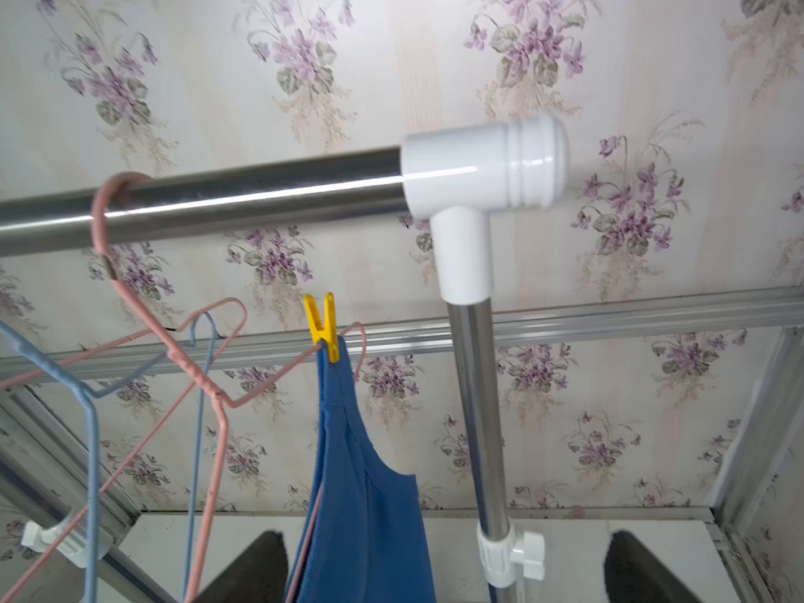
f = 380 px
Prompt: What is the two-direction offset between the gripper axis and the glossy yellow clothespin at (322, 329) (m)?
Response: Left by 0.106 m; down by 0.056 m.

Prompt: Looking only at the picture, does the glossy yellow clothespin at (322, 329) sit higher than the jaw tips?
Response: Yes.

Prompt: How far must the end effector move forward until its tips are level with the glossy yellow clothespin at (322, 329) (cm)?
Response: 23.5 cm.

